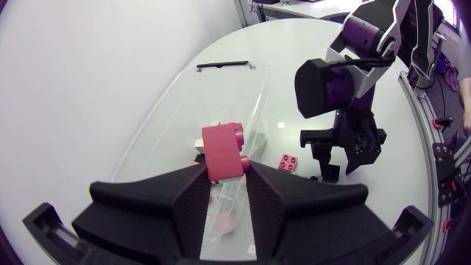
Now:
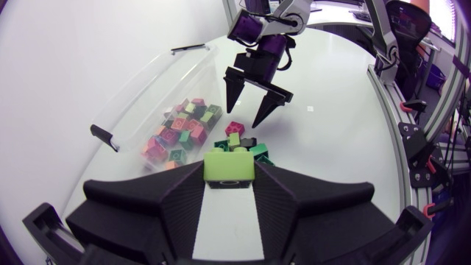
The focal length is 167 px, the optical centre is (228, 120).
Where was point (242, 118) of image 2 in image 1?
[294, 148]
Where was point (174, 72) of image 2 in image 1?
[203, 94]
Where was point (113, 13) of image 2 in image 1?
[109, 19]
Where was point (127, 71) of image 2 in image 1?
[135, 87]
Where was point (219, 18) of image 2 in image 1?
[226, 13]
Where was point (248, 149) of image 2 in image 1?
hidden
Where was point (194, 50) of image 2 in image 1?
[233, 68]
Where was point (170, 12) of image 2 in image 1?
[175, 11]
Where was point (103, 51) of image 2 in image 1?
[102, 67]
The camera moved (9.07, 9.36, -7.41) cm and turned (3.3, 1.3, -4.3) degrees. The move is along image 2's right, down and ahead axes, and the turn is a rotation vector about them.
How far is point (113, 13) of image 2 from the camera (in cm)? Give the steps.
Match in image 1: (109, 19)
Lens distortion: too large to triangulate
Depth by eye ≈ 44.9 cm
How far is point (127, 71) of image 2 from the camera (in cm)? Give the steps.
Match in image 1: (135, 87)
Lens distortion: too large to triangulate
Depth by eye ≈ 59.1 cm
